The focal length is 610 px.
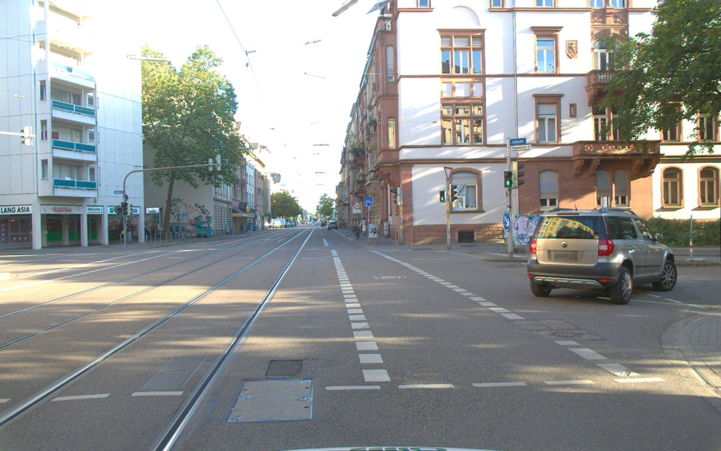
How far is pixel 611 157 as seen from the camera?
3680 centimetres

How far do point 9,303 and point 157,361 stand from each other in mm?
8037

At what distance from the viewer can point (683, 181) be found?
37877 millimetres

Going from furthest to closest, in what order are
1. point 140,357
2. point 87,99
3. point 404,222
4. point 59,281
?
point 87,99, point 404,222, point 59,281, point 140,357

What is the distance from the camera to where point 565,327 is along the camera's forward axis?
8.58 meters

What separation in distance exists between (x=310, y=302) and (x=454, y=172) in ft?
87.8

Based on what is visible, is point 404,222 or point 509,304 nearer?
point 509,304

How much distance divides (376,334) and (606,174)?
33263 mm

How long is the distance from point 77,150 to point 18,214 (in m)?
6.18

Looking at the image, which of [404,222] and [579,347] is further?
[404,222]

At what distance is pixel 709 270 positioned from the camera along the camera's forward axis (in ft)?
53.4

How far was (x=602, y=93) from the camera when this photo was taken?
37.4 metres

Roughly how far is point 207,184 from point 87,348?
58426mm

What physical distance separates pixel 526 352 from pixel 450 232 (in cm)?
2470

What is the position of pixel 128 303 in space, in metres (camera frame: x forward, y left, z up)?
(12.14, 4.76, -1.55)

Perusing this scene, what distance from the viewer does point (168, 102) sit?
60.5 m

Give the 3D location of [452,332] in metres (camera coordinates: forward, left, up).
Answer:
(8.15, -1.16, -1.41)

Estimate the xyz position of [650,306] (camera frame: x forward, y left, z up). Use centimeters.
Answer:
(1048, -491, -139)

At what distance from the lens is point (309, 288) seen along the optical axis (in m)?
13.7

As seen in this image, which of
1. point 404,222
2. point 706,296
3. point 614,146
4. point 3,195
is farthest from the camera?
point 3,195

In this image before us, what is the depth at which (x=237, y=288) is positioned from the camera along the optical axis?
14513 mm

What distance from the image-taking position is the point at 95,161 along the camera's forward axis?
48.3 meters

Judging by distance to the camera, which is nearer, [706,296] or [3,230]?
[706,296]
